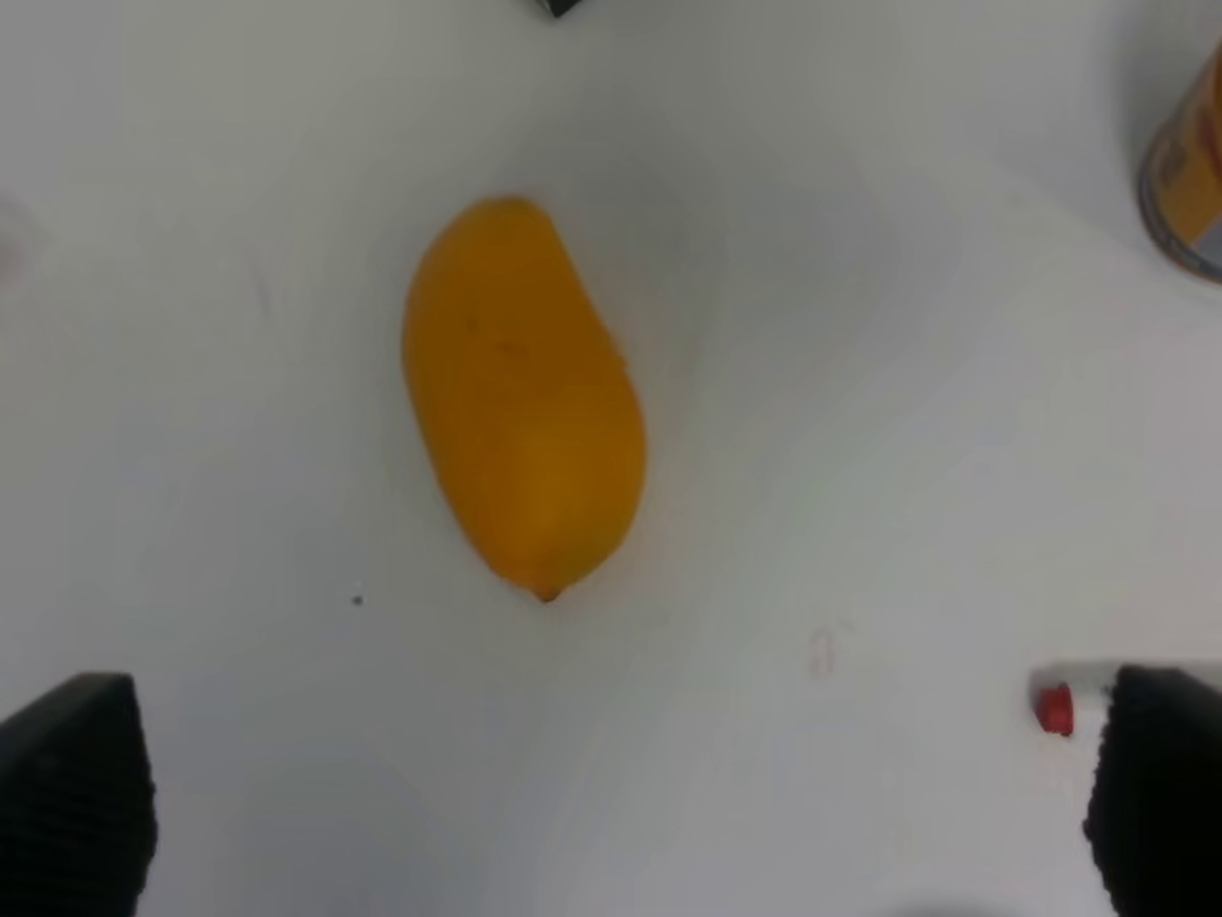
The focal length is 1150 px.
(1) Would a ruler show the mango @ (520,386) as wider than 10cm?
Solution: no
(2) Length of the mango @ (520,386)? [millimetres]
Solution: 112mm
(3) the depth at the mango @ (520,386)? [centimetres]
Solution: 32.0cm
